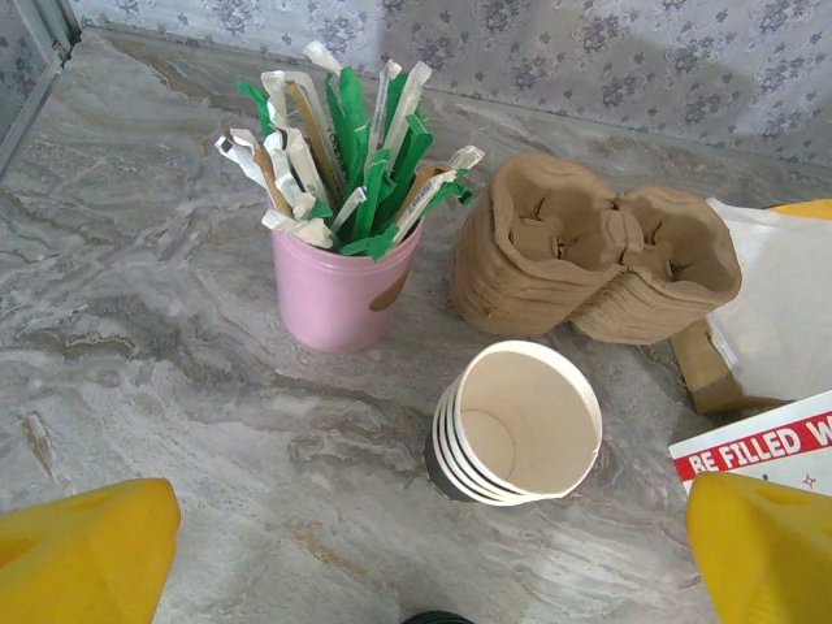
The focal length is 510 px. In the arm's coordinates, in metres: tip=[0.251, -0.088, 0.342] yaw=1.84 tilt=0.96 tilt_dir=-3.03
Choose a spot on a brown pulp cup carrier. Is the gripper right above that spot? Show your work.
Brown pulp cup carrier: pixel (553, 250)
Going straight down, the gripper lands at: (336, 569)
Error right in the picture ≈ 0.148 m
Error up in the picture ≈ 0.230 m
Picture right, in the arm's axes = (cos(yaw), sin(yaw)) = (cos(1.84), sin(1.84)) = (-0.266, 0.964)
Picture up, in the arm's axes = (-sin(yaw), cos(yaw)) = (-0.964, -0.266)
Move = error right · picture right + error up · picture up = 0.148 · (-0.266, 0.964) + 0.230 · (-0.964, -0.266) = (-0.261, 0.081) m
New position = tip + move = (0.251, -0.088) + (-0.261, 0.081) = (-0.010, -0.007) m
Distance to move = √((-0.261)² + 0.081²) = 0.273 m
Lined up (within 0.02 m)? 0.273 ≥ 0.02, so no
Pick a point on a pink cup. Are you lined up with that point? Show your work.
Pink cup: pixel (336, 298)
Going straight down, the gripper lands at: (336, 569)
Error right in the picture ≈ -0.020 m
Error up in the picture ≈ 0.168 m
Picture right, in the arm's axes = (cos(yaw), sin(yaw)) = (cos(1.84), sin(1.84)) = (-0.266, 0.964)
Picture up, in the arm's axes = (-sin(yaw), cos(yaw)) = (-0.964, -0.266)
Move = error right · picture right + error up · picture up = -0.020 · (-0.266, 0.964) + 0.168 · (-0.964, -0.266) = (-0.157, -0.064) m
New position = tip + move = (0.251, -0.088) + (-0.157, -0.064) = (0.094, -0.152) m
Distance to move = √((-0.157)² + (-0.064)²) = 0.170 m
Lined up (within 0.02 m)? 0.170 ≥ 0.02, so no
